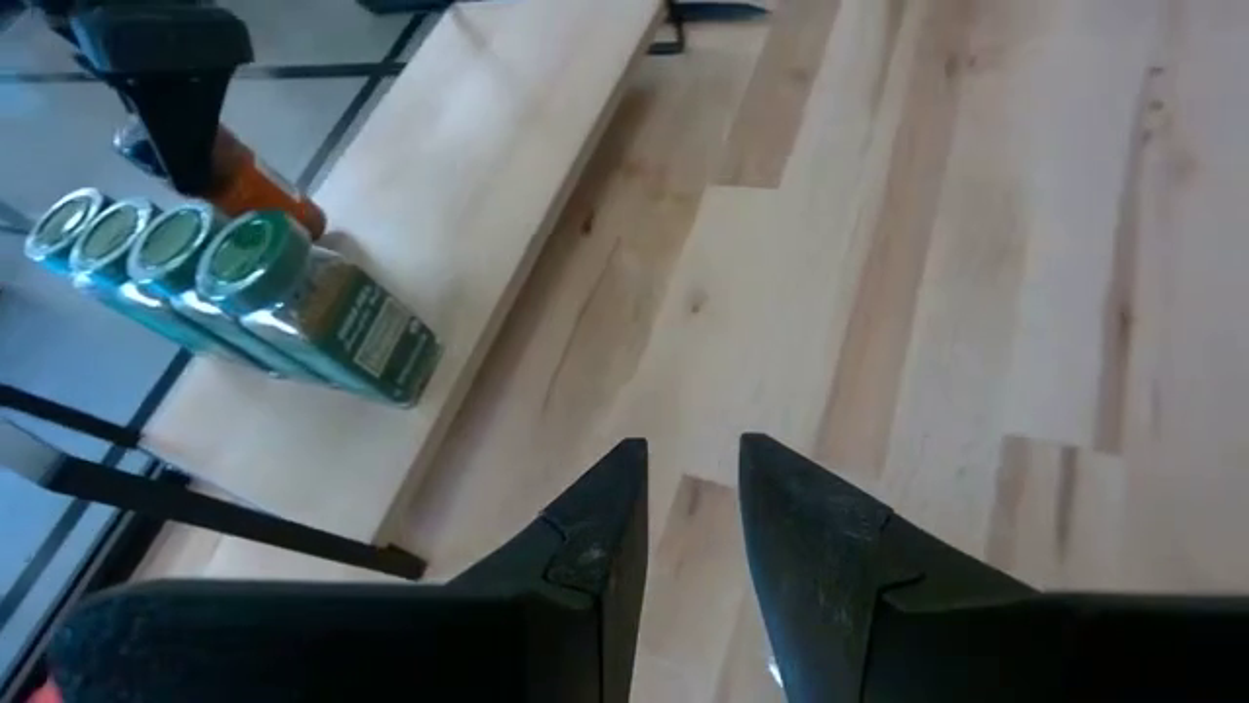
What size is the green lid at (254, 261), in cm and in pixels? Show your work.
Physical span ≈ 4.2 cm
Opposite edges: (219, 303), (292, 218)
Span in pixels = sqrt((292 - 219)^2 + (303 - 218)^2) = 112 px
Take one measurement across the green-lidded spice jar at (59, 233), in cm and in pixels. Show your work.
Physical span ≈ 4.2 cm
Opposite edges: (41, 263), (88, 189)
Span in pixels = sqrt((88 - 41)^2 + (263 - 189)^2) = 88 px
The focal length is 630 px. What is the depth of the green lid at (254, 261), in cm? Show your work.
Distance = focal length * physical span / span in pixels = 630 * 4.2 / 112 = 23.6 cm
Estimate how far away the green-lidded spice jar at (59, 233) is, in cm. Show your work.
Distance = focal length * physical span / span in pixels = 630 * 4.2 / 88 = 30.1 cm
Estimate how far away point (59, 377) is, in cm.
196.4
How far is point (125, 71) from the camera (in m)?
0.239
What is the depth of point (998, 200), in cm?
32.5
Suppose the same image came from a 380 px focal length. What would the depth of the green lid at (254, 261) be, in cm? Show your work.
Distance = focal length * physical span / span in pixels = 380 * 4.2 / 112 = 14.2 cm
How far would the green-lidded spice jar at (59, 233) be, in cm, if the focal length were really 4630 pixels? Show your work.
Distance = focal length * physical span / span in pixels = 4630 * 4.2 / 88 = 221.0 cm
